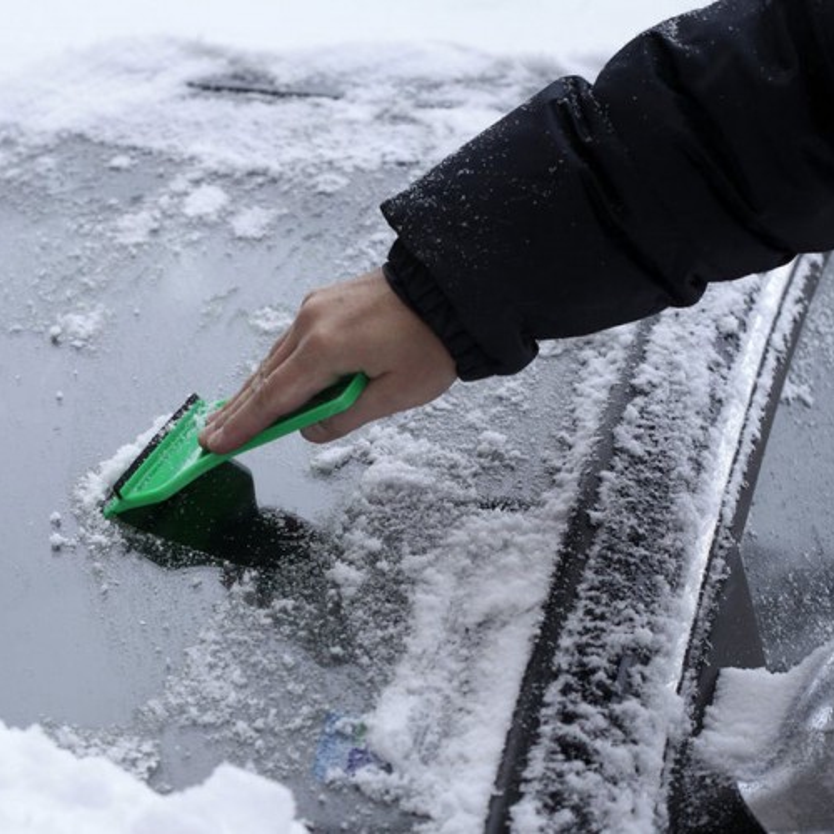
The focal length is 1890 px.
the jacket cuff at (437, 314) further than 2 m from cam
No

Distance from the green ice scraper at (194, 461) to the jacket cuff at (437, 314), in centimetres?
That's roughly 17.6 cm.

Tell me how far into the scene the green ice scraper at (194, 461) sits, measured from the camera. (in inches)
Roughly 45.9 in.

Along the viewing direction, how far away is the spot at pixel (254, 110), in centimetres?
The camera is 154.7 cm from the spot at pixel (254, 110).

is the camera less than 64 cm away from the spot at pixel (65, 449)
No

